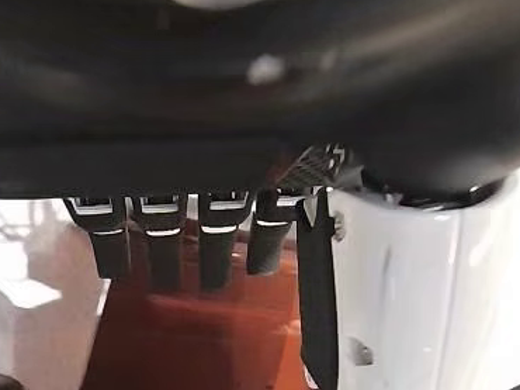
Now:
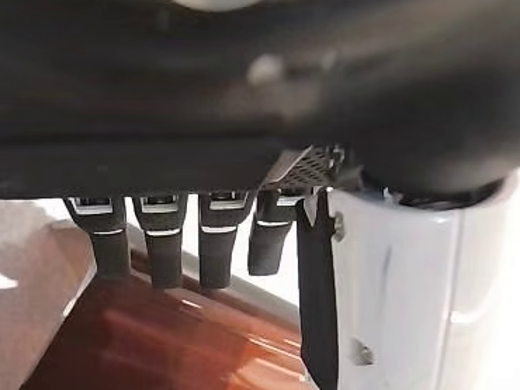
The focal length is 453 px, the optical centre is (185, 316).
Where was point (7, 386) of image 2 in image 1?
out of view
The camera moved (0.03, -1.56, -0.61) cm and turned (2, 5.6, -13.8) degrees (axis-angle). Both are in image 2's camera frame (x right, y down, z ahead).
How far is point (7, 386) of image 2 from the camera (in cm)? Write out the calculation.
Match in image 1: out of view, so can't triangulate
Estimated depth ≈ 51.9 cm
